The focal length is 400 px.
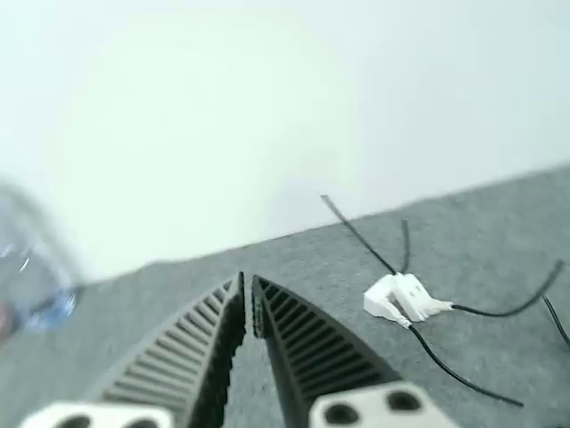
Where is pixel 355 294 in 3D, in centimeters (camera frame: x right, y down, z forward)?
(8.5, 9.2, 46.7)

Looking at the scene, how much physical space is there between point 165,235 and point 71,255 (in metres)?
0.12

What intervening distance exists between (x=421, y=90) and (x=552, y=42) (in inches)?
8.11

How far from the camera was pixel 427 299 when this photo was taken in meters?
0.45

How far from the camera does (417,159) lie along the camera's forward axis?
626mm

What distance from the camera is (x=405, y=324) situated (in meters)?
0.43

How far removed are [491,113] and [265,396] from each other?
1.724 feet

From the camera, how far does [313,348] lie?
0.309 feet

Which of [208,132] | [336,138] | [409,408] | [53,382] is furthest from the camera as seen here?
[336,138]

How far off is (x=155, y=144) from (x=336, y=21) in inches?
10.15

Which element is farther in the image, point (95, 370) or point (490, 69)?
point (490, 69)

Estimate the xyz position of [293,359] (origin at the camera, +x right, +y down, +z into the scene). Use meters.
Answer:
(0.002, 0.033, 0.092)

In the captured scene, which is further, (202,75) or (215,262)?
(215,262)

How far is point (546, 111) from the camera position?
2.091 feet

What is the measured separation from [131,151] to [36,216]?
0.459ft

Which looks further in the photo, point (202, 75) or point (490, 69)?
point (490, 69)

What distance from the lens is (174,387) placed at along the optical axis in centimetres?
8.1

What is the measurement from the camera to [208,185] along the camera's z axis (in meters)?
0.55

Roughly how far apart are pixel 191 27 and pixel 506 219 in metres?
0.46

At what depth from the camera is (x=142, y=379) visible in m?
0.08

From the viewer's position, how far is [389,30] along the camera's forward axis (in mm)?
494

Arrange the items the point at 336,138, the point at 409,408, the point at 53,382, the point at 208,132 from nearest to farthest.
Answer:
the point at 409,408
the point at 53,382
the point at 208,132
the point at 336,138

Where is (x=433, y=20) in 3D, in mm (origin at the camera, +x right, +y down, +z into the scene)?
(188, -244, 505)
